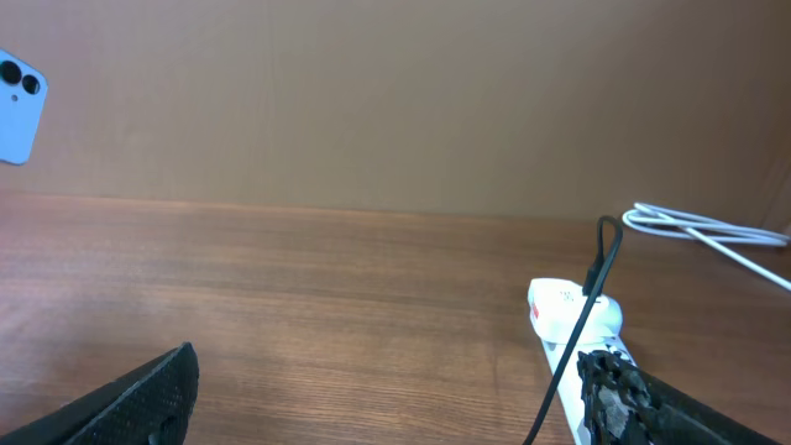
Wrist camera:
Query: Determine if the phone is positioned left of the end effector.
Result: yes
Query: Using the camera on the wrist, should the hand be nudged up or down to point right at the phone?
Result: up
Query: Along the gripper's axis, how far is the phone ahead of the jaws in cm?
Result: 21.1 cm
